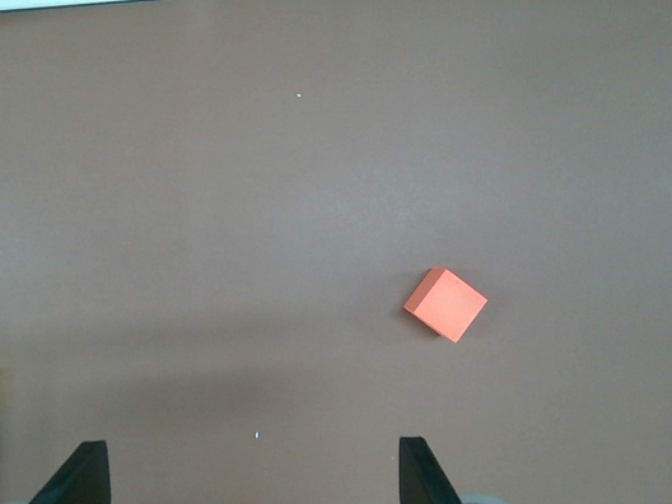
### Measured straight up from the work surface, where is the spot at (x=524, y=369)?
about 0 millimetres

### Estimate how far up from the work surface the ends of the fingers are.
about 455 millimetres

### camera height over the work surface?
about 617 millimetres

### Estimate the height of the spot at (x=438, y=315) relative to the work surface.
about 60 millimetres

